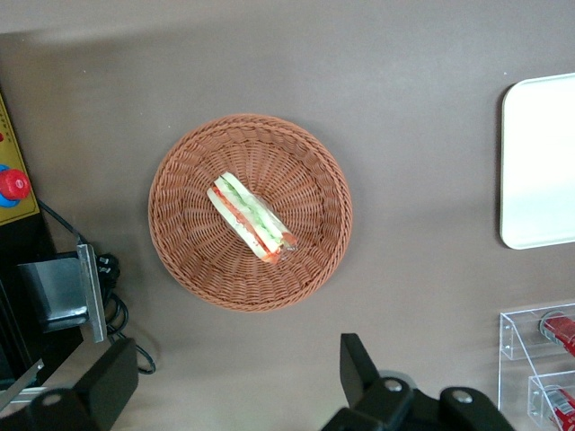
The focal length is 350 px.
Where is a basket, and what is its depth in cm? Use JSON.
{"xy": [184, 260], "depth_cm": 53.6}
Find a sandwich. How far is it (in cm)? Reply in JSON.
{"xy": [252, 218], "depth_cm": 46.1}
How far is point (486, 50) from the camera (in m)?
0.51
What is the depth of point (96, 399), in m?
0.11
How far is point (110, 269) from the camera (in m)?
0.55
